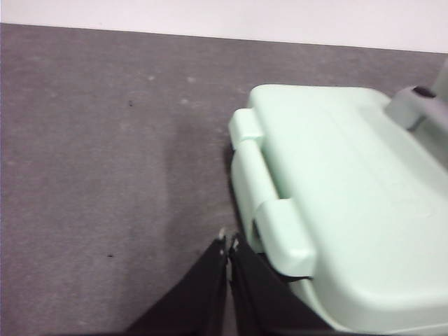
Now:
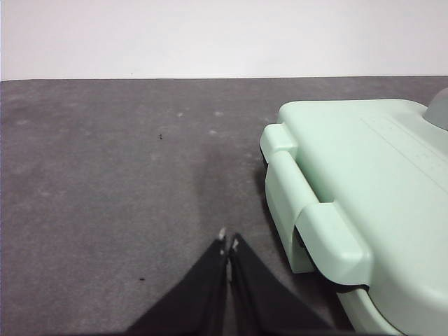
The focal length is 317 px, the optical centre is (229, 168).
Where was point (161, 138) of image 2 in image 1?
[131, 105]
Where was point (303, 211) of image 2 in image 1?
[262, 205]
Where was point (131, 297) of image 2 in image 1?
[100, 273]
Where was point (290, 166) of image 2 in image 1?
[254, 157]
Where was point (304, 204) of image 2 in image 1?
[264, 198]
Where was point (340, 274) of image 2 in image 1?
[287, 267]
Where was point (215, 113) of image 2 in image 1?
[187, 79]
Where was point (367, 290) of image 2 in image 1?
[309, 280]
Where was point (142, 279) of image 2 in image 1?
[110, 256]
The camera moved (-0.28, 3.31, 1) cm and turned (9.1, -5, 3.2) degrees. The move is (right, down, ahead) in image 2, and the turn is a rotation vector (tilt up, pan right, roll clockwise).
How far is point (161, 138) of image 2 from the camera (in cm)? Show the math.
In image 1: (131, 105)
Lens distortion: small
With the camera's turn undone = (131, 105) rotated by (-9.1, 5, -3.2) degrees = (160, 162)
Shift in y = 162 − 138 = 24 px
Pixels from centre = 162 − 168 = -6 px
Depth = (focal length × move down − pixels from centre × move ahead) ÷ shift = (317 × 3.31 − (-6) × 1) ÷ 24 = (1049.27 − (-6)) ÷ 24 = 1055.27 ÷ 24 = 44.0 cm
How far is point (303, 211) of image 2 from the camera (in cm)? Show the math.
In image 1: (262, 205)
Lens distortion: small
With the camera's turn undone = (262, 205) rotated by (-9.1, 5, -3.2) degrees = (295, 256)
Shift in y = 256 − 211 = 45 px
Pixels from centre = 256 − 168 = 88 px
Depth = (focal length × move down − pixels from centre × move ahead) ÷ shift = (317 × 3.31 − 88 × 1) ÷ 45 = (1049.27 − 88) ÷ 45 = 961.27 ÷ 45 = 21.4 cm
